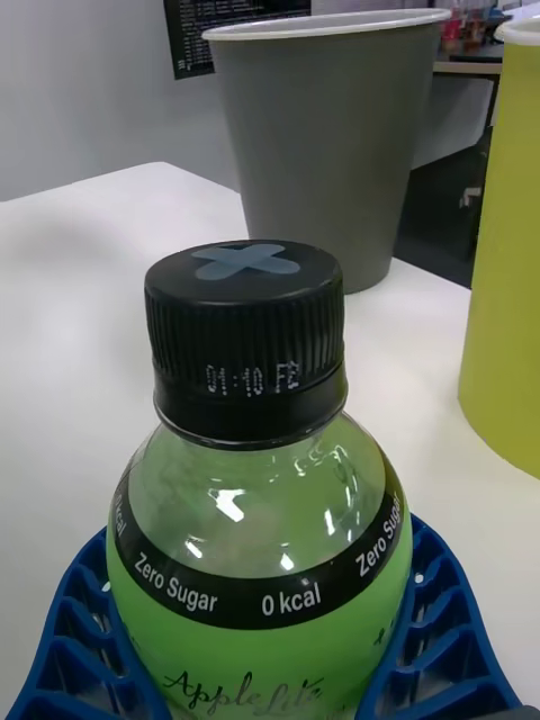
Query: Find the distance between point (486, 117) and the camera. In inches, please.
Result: 123.4
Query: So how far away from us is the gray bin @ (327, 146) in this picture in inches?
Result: 13.9
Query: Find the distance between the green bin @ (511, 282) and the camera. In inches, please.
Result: 9.2
